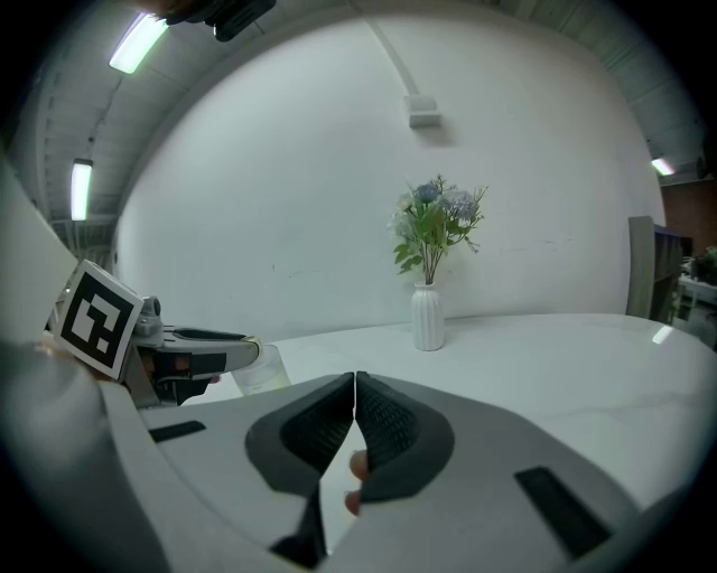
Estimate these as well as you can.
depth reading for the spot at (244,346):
6.0 in
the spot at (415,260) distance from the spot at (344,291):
8.3 in
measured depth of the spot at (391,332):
15.6 in
